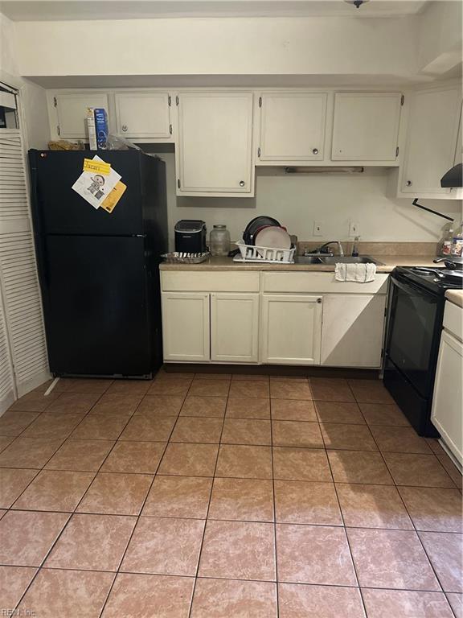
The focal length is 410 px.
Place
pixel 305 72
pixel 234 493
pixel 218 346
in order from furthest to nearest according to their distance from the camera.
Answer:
1. pixel 218 346
2. pixel 305 72
3. pixel 234 493

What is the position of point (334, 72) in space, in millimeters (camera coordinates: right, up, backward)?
(641, 1464, -2566)

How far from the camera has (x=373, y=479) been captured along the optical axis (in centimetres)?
197

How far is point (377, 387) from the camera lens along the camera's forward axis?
295 centimetres

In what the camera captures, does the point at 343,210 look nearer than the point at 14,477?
No

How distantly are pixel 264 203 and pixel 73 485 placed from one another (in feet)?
7.83

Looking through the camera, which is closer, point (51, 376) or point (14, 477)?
point (14, 477)

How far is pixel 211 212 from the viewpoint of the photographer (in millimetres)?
3367

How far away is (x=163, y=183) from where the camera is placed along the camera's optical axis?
10.5 ft

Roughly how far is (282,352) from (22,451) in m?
1.74

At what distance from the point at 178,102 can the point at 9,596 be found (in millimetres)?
2864

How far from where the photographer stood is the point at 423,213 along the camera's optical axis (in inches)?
128

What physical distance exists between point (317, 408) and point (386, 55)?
2226mm

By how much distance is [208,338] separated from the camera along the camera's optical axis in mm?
3029

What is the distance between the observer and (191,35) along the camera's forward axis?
2553mm

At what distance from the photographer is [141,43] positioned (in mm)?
2586

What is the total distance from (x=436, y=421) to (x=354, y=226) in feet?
5.47

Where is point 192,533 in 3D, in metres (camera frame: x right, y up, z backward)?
(-0.16, -0.89, -1.65)

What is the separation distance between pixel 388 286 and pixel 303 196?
997 millimetres

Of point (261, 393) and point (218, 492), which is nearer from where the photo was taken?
point (218, 492)

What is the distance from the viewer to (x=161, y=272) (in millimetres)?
2936

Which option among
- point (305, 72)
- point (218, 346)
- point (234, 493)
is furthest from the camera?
point (218, 346)

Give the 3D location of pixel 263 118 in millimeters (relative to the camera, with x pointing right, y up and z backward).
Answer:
(222, 1331, -2896)
